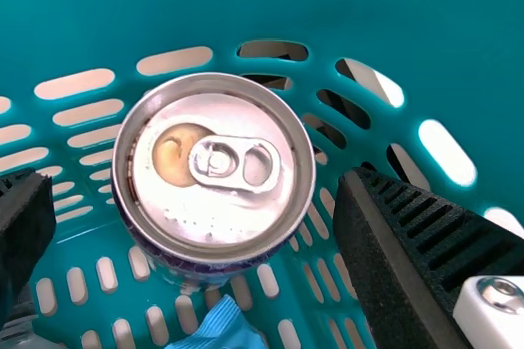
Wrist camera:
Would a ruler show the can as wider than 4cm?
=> Yes.
